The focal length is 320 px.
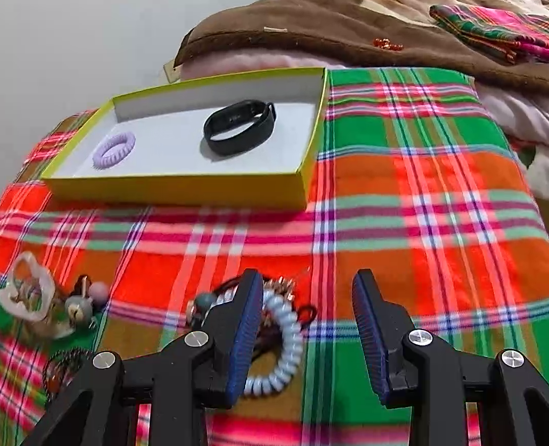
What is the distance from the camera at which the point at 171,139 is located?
0.977 ft

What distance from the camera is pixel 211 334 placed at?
0.269 feet

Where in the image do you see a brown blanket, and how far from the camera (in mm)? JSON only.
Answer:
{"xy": [359, 20], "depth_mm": 488}

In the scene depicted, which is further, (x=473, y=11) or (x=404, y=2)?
(x=404, y=2)

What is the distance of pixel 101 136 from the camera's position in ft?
1.12

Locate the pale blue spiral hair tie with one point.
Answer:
(288, 348)

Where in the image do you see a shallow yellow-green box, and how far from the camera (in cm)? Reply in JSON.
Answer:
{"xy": [185, 189], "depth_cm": 21.4}

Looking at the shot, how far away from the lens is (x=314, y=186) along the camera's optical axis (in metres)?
0.22

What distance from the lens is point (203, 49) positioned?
0.48 metres

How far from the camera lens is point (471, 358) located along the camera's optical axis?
6.6cm

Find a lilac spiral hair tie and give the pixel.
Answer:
[115, 149]

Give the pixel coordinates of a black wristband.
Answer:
(239, 126)

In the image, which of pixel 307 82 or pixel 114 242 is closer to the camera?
pixel 114 242

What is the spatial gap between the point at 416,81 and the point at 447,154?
12.6cm

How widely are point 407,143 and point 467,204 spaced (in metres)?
0.07

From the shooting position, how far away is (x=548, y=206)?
1.093ft

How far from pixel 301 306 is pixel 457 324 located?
82 millimetres

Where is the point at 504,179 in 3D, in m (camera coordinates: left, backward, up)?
(-0.166, -0.182, 0.029)

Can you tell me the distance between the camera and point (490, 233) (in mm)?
159

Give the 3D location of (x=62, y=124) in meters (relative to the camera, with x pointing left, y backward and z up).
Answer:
(0.360, -0.421, 0.154)

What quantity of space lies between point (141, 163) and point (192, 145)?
0.06m

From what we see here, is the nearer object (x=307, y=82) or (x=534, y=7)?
(x=307, y=82)
